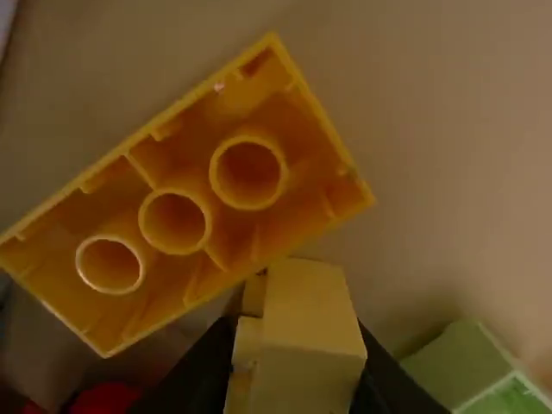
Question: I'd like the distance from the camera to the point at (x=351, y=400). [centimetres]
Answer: 6.2

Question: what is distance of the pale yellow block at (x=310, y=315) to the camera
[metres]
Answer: 0.067

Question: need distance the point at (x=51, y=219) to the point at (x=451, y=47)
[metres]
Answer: 0.087

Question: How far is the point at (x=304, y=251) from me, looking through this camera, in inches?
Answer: 3.4

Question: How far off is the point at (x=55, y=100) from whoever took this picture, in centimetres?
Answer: 7.4

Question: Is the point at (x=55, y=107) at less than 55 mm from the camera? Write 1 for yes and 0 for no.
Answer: 0

